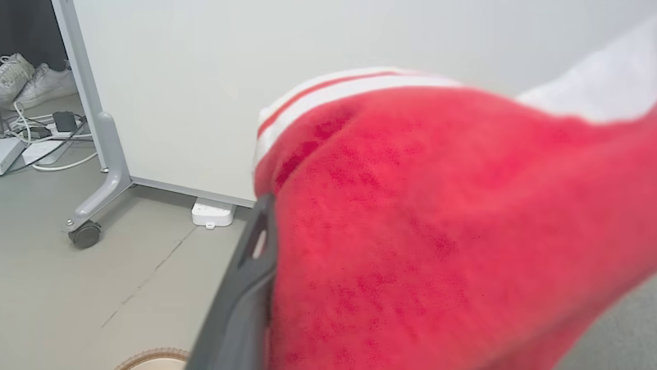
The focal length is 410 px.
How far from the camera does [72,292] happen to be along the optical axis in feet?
2.417

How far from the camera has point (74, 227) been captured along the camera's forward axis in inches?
31.71

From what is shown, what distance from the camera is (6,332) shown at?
65.2 centimetres

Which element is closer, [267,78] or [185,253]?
[267,78]

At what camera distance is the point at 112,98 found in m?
0.830

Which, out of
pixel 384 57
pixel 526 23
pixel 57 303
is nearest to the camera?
pixel 526 23

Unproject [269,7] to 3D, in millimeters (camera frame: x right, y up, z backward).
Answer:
(-96, 286, -641)

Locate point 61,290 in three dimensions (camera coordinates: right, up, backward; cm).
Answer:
(-53.0, -20.9, -73.8)

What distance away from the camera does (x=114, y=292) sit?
2.439 ft

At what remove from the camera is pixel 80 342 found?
64.9 centimetres

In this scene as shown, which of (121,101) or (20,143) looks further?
(20,143)

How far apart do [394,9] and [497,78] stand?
0.597 ft

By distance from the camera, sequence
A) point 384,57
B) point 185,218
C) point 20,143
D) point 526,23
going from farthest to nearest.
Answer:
point 20,143 > point 185,218 > point 384,57 > point 526,23

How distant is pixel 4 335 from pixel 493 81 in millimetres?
922

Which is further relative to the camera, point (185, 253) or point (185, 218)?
point (185, 218)

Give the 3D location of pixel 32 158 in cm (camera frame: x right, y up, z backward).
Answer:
(-89.8, 8.0, -112.1)

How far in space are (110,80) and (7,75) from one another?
0.956 m

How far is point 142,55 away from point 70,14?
0.171m

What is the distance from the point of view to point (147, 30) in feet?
2.363

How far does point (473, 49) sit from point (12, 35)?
1773mm

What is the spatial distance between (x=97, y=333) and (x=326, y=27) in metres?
0.656

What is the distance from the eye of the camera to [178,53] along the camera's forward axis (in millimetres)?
728

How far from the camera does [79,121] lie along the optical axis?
128.6 cm
